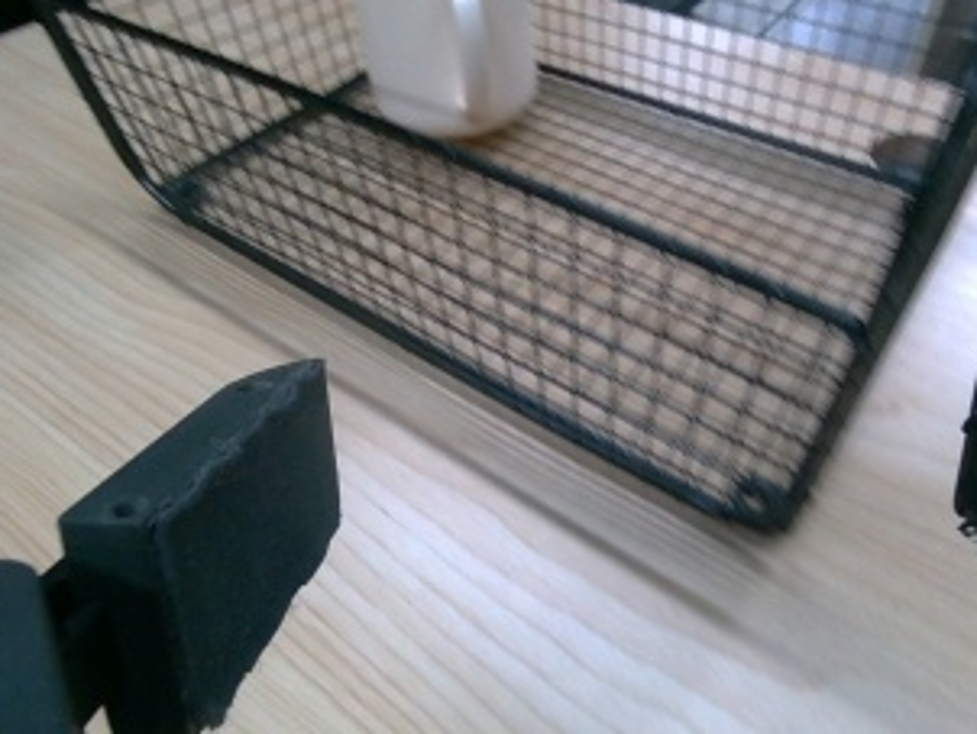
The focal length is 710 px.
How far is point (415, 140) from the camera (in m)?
0.185
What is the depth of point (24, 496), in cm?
23.3
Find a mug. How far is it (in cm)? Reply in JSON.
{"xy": [444, 40], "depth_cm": 30.5}
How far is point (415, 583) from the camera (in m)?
0.211
